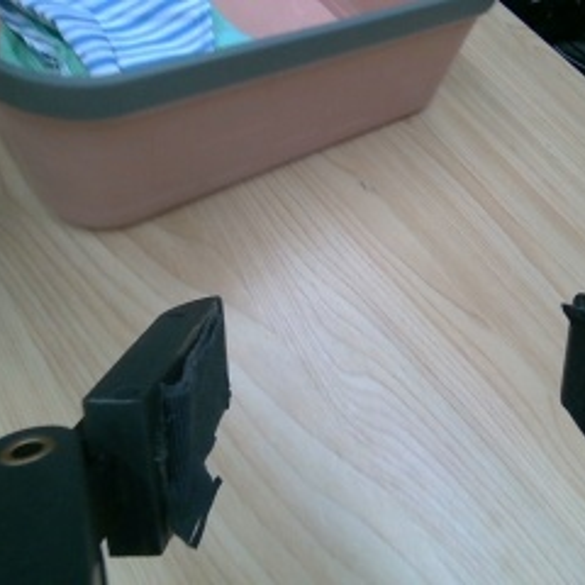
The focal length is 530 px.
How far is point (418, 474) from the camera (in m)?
0.224
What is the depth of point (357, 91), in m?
0.273
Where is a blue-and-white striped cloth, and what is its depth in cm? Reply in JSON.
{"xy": [123, 35], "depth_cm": 26.9}
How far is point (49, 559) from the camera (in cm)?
4.6
